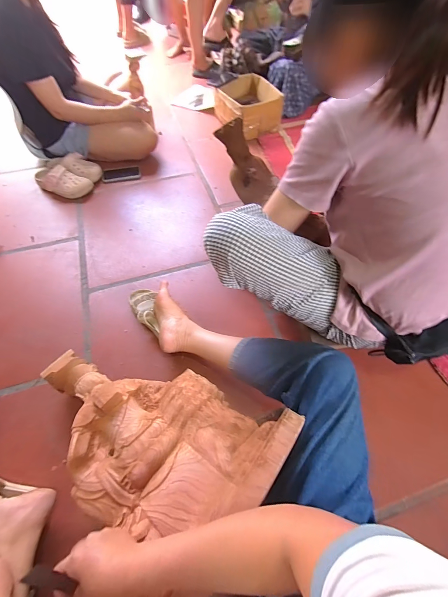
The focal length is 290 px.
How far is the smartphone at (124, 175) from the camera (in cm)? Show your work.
Opposite edges: (102, 177), (140, 172)
Real size across the line of sight: about 16.8 cm
Size in pixels = sqrt((140 - 102)^2 + (177 - 172)^2) = 38 px
Depth = focal length * real size / size in pixels = 290 * 16.8 / 38 = 128.2 cm
